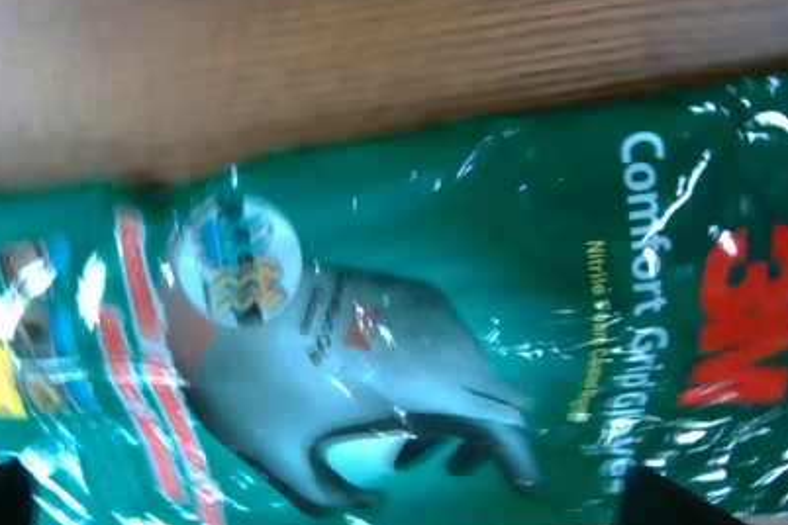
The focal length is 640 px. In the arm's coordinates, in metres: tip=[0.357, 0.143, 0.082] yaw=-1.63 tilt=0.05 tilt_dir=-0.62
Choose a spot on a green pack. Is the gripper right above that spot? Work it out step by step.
Green pack: pixel (363, 343)
Going straight down, the gripper lands at: (318, 297)
Gap right in the image ≈ 0.012 m
Gap up in the image ≈ -0.012 m
Image right, in the arm's axes = (cos(yaw), sin(yaw)) = (cos(-1.63), sin(-1.63)) = (-0.059, -0.998)
Image up, in the arm's axes = (-sin(yaw), cos(yaw)) = (0.998, -0.059)
Move = gap right * image right + gap up * image up = 0.012 * (-0.059, -0.998) + (-0.012) * (0.998, -0.059) = (-0.013, -0.011) m
Goal = tip + move = (0.357, 0.143) + (-0.013, -0.011) = (0.344, 0.132) m
Length of the move = sqrt((-0.013)^2 + (-0.011)^2) = 0.017 m
Lined up (within 0.02 m)? 0.017 < 0.02, so yes
